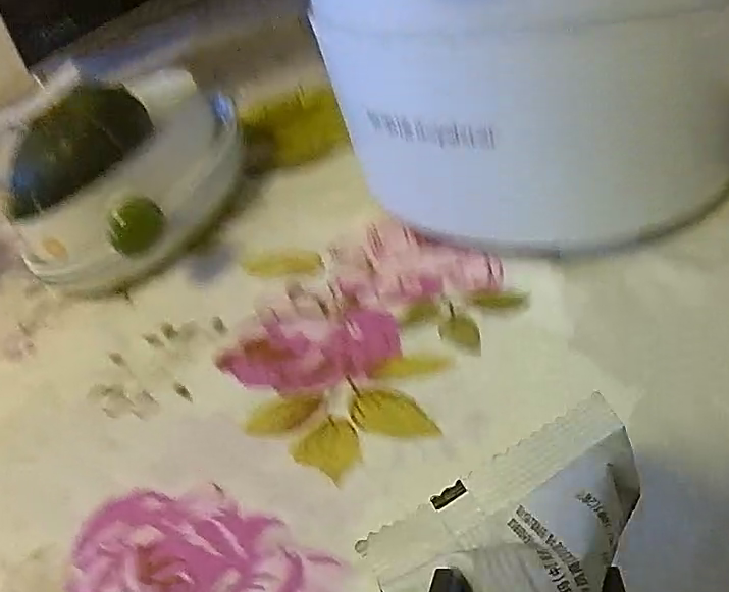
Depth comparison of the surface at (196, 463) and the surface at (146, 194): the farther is the surface at (146, 194).
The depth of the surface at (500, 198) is 27 centimeters.
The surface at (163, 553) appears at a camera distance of 24 centimeters.
